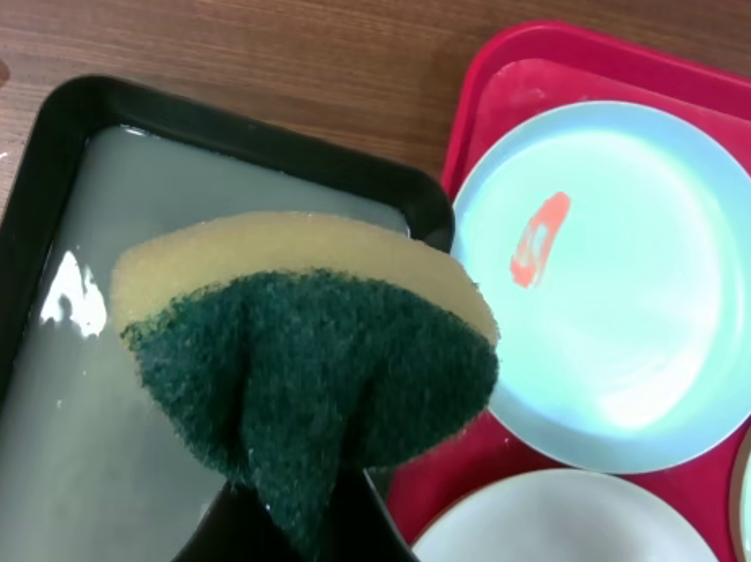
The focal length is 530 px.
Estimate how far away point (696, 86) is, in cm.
28.6
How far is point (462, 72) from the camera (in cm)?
28.7
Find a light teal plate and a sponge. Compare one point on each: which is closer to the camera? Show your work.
Light teal plate: at (605, 192), depth ≈ 28.1 cm
Sponge: at (309, 333), depth ≈ 6.7 cm
Compare the depths: 6.7 < 28.1
Answer: sponge
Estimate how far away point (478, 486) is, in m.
0.27
